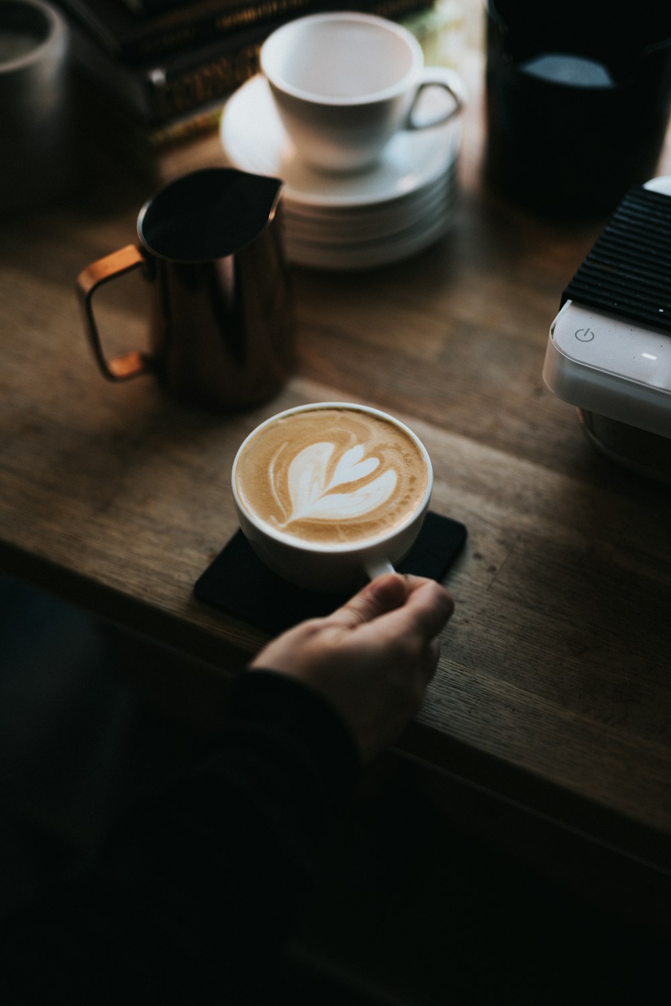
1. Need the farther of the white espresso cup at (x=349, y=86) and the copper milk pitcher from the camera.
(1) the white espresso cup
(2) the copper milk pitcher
(1) the white espresso cup
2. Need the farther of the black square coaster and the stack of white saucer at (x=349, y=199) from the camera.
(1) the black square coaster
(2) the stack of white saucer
(2) the stack of white saucer
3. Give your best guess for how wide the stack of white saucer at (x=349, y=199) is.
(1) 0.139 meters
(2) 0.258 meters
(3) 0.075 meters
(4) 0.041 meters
(1) 0.139 meters
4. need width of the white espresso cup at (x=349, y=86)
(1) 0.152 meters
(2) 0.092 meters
(2) 0.092 meters
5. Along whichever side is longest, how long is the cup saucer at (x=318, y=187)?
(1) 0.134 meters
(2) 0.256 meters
(1) 0.134 meters
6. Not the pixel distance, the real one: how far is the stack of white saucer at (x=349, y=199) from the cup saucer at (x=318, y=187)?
0.025 meters
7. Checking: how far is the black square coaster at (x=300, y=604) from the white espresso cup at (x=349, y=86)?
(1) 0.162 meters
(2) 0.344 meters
(2) 0.344 meters
